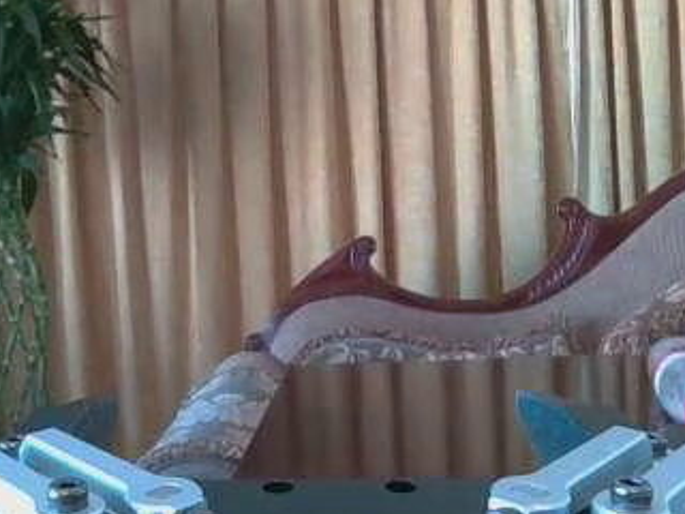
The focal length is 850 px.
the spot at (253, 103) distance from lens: 2.86 metres
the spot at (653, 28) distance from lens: 2.82 metres
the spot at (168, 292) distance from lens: 2.93 metres
